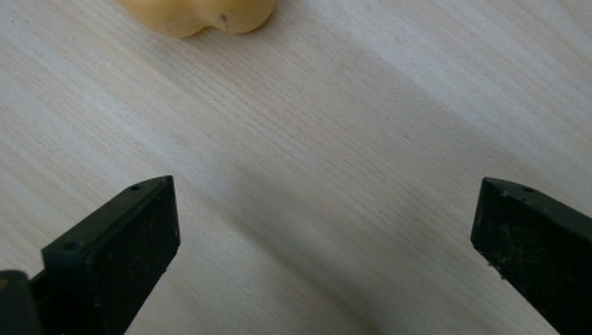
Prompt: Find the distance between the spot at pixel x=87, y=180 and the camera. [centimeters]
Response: 12.6

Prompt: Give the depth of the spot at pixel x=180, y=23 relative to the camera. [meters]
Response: 0.103

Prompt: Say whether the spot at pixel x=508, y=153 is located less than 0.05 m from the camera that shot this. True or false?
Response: False.

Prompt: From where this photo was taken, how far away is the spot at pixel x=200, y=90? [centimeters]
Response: 12.0

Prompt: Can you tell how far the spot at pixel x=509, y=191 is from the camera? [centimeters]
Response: 7.5

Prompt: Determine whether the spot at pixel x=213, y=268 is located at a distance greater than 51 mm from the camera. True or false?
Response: True.

